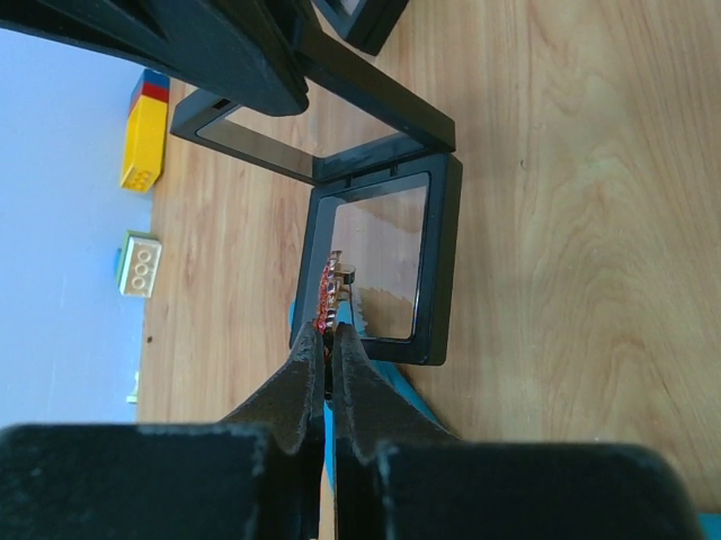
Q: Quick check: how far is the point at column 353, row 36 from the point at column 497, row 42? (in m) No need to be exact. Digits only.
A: 0.08
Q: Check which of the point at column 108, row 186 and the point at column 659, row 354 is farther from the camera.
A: point at column 108, row 186
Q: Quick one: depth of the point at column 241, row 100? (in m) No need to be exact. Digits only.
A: 0.12
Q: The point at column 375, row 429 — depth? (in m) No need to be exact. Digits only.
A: 0.07
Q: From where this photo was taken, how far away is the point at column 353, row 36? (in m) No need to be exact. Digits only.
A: 0.25
